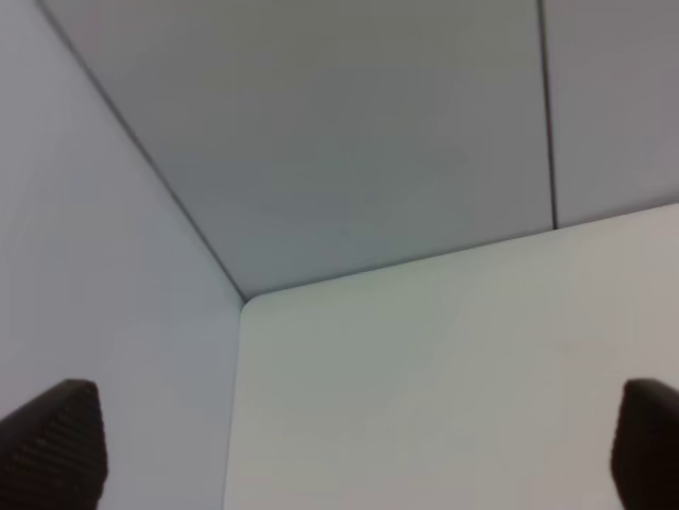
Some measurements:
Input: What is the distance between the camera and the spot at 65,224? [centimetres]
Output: 52.6cm.
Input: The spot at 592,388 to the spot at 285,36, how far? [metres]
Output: 0.445m.
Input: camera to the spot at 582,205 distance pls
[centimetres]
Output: 75.3cm.
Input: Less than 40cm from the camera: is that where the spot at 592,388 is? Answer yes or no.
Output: No.
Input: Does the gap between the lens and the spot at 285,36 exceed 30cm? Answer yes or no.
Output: Yes.
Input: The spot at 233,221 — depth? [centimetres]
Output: 74.1cm.
